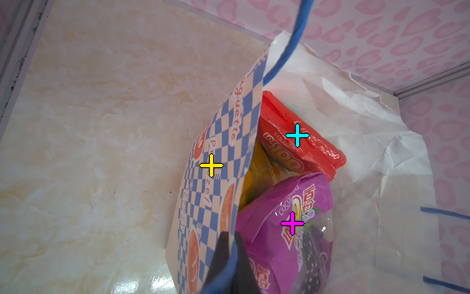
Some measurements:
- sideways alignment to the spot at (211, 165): left: 12 millimetres
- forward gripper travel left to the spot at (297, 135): 117 millimetres
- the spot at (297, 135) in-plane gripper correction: right: 83 millimetres, up: 12 millimetres
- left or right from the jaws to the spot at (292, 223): right
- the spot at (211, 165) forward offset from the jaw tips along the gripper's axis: 43 millimetres
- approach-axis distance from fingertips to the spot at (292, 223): 37 millimetres
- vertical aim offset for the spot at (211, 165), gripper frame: up: 21 millimetres
